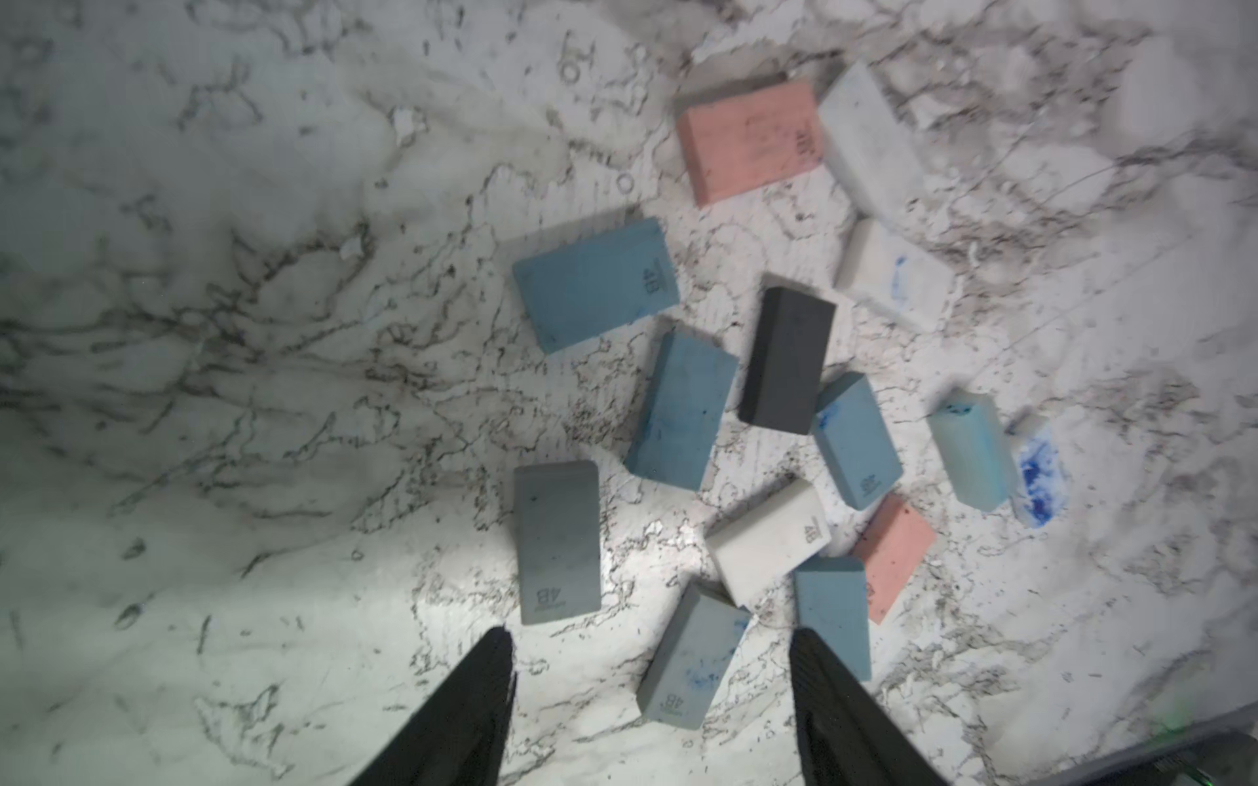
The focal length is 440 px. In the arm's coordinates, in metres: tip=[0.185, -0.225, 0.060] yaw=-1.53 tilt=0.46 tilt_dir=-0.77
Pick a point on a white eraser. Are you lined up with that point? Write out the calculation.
White eraser: at (762, 547)
Going straight down, the gripper lands at: (597, 556)
Error right in the picture ≈ 0.058 m
Error up in the picture ≈ -0.006 m (as if seen from straight overhead; perspective puts the point's pixel above the landing spot)
Picture right, in the arm's axes = (cos(yaw), sin(yaw)) = (cos(-1.53), sin(-1.53)) = (0.041, -0.999)
Picture up, in the arm's axes = (-sin(yaw), cos(yaw)) = (0.999, 0.041)
Move = error right × picture right + error up × picture up = 0.058 × (0.041, -0.999) + (-0.006) × (0.999, 0.041) = (-0.004, -0.058) m
New position = tip + move = (0.185, -0.225) + (-0.004, -0.058) = (0.181, -0.283) m
Length of the move = √((-0.004)² + (-0.058)²) = 0.058 m
Lined up (within 0.02 m)? 0.058 ≥ 0.02, so no
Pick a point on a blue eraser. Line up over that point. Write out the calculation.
Blue eraser: at (605, 282)
Going straight down, the gripper lands at: (597, 556)
Error right in the picture ≈ 0.004 m
Error up in the picture ≈ 0.076 m
Picture right, in the arm's axes = (cos(yaw), sin(yaw)) = (cos(-1.53), sin(-1.53)) = (0.041, -0.999)
Picture up, in the arm's axes = (-sin(yaw), cos(yaw)) = (0.999, 0.041)
Move = error right × picture right + error up × picture up = 0.004 × (0.041, -0.999) + 0.076 × (0.999, 0.041) = (0.076, -0.001) m
New position = tip + move = (0.185, -0.225) + (0.076, -0.001) = (0.261, -0.226) m
Length of the move = √(0.076² + (-0.001)²) = 0.076 m
Already lined up (within 0.02 m)? 0.076 ≥ 0.02, so no
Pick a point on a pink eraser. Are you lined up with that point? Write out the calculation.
Pink eraser: at (749, 137)
Going straight down, the gripper lands at: (597, 556)
Error right in the picture ≈ 0.049 m
Error up in the picture ≈ 0.116 m
Picture right, in the arm's axes = (cos(yaw), sin(yaw)) = (cos(-1.53), sin(-1.53)) = (0.041, -0.999)
Picture up, in the arm's axes = (-sin(yaw), cos(yaw)) = (0.999, 0.041)
Move = error right × picture right + error up × picture up = 0.049 × (0.041, -0.999) + 0.116 × (0.999, 0.041) = (0.118, -0.044) m
New position = tip + move = (0.185, -0.225) + (0.118, -0.044) = (0.303, -0.269) m
Length of the move = √(0.118² + (-0.044)²) = 0.126 m
Lined up (within 0.02 m)? 0.126 ≥ 0.02, so no
